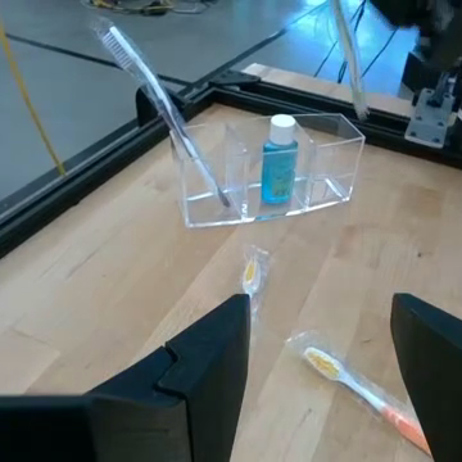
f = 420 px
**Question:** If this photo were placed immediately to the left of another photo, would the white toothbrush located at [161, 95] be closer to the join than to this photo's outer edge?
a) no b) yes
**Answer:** a) no

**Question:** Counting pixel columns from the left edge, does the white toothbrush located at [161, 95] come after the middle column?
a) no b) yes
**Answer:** a) no

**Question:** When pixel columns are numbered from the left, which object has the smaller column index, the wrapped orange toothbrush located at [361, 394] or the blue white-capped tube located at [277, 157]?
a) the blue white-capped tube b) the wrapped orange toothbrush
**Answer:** a) the blue white-capped tube

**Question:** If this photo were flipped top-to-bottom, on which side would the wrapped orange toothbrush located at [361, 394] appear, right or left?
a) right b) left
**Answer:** a) right

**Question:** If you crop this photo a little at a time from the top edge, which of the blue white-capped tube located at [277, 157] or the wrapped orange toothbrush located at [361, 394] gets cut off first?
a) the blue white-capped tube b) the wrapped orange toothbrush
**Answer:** a) the blue white-capped tube

